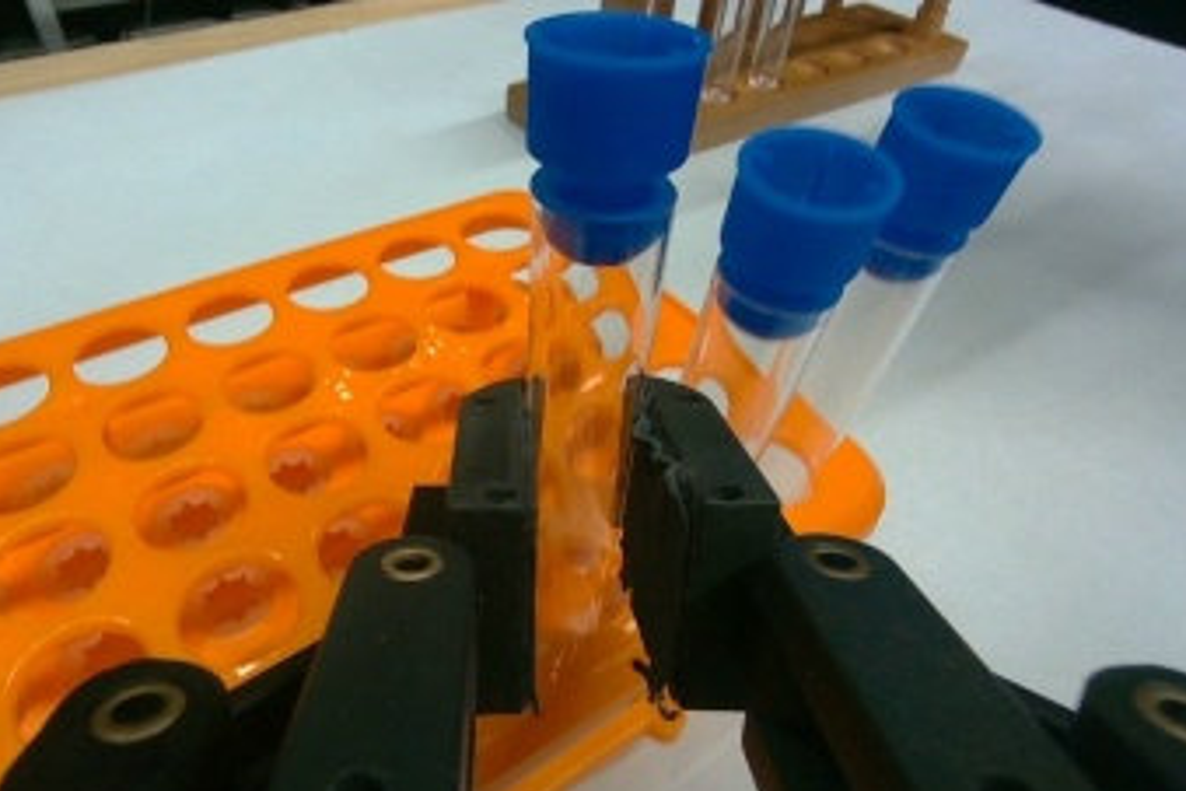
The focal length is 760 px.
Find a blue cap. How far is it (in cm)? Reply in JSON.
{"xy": [820, 187], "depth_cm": 7.8}
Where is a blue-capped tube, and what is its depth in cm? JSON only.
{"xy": [956, 138], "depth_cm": 8.7}
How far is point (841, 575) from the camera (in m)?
0.070
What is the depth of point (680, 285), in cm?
25.6
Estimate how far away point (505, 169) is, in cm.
30.6
